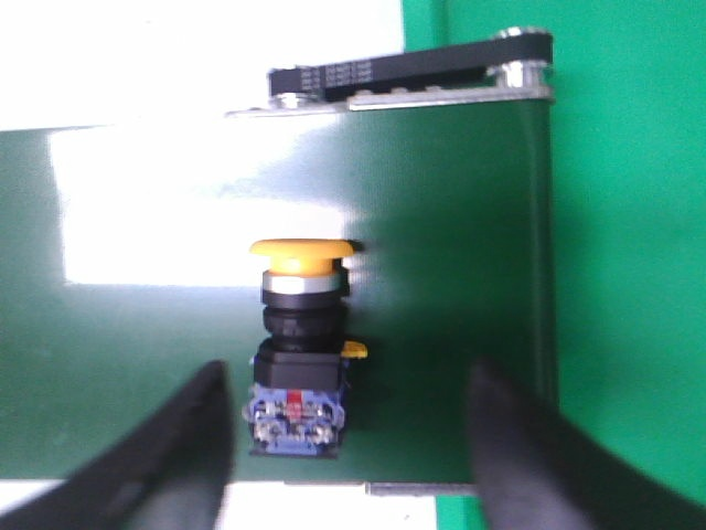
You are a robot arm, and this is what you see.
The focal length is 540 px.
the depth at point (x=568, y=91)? 282mm
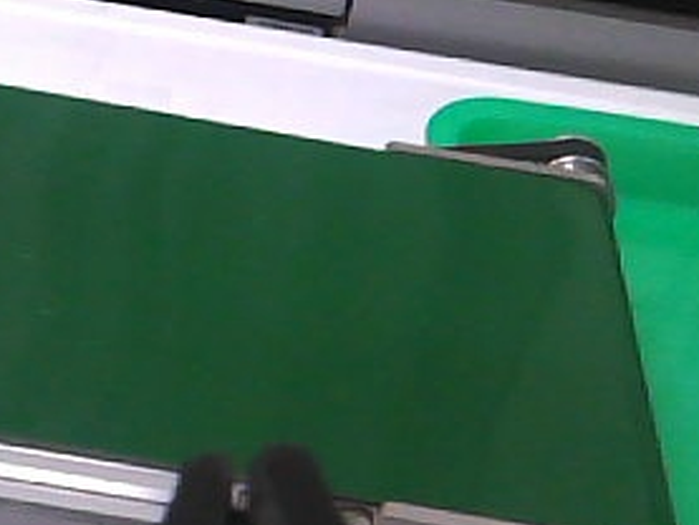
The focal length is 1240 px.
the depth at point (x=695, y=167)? 537mm
